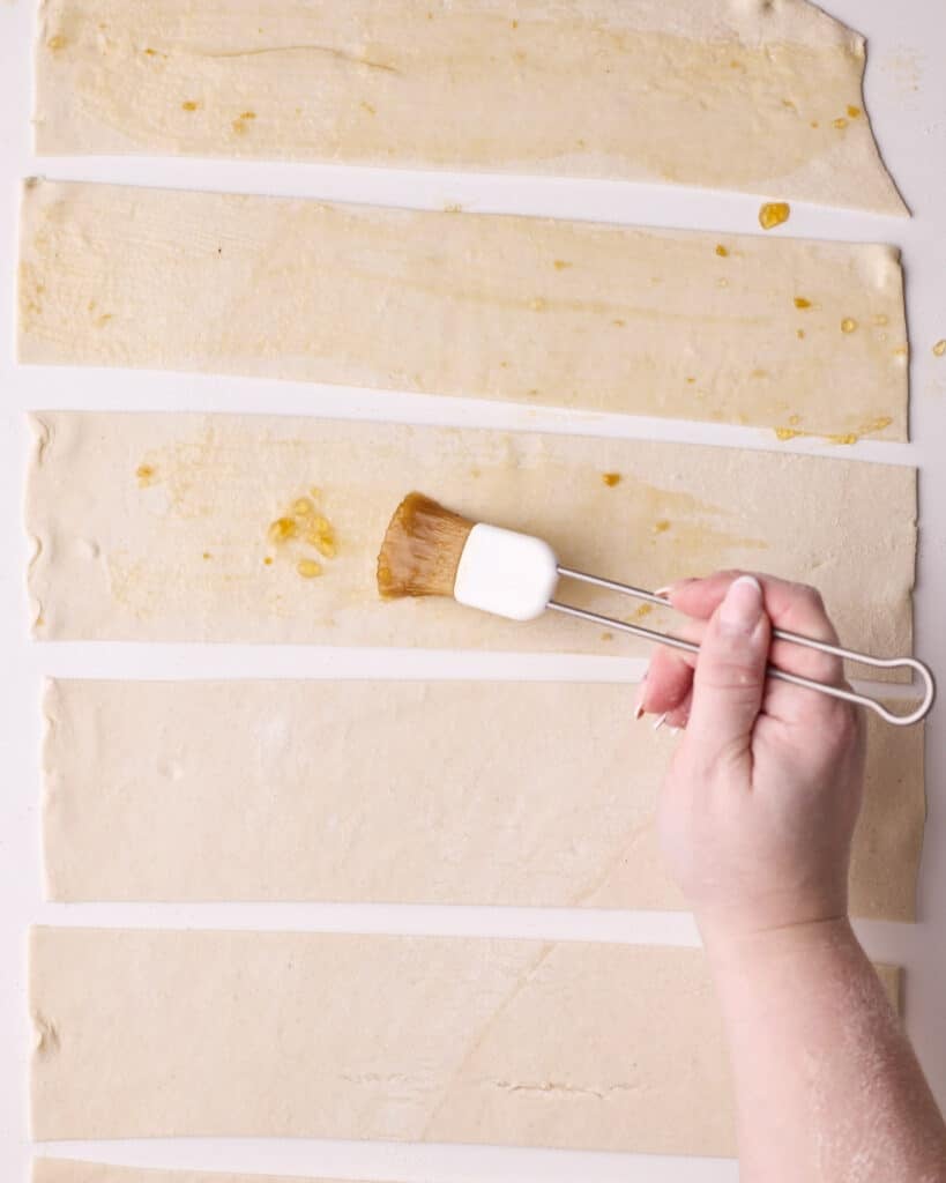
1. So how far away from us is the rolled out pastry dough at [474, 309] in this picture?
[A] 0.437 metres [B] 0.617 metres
[B]
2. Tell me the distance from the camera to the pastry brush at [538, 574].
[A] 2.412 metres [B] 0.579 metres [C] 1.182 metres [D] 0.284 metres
[B]
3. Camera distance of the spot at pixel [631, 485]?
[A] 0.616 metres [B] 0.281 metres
[A]
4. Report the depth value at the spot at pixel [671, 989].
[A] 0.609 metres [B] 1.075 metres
[A]
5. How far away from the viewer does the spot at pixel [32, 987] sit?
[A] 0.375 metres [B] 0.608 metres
[B]
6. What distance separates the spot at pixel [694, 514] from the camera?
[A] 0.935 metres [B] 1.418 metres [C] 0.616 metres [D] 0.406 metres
[C]
